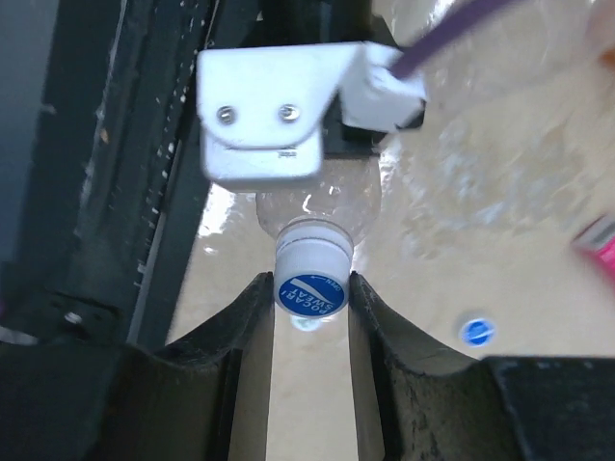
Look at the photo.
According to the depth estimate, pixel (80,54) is 12 in from the camera.
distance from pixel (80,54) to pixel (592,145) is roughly 17 in
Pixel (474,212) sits 13 in from the camera.
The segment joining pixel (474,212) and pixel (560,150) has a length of 3 in.
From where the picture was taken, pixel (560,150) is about 12 in away.
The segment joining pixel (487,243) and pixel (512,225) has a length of 1 in.
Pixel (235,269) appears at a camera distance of 14 in.
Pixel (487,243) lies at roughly 13 in from the camera.
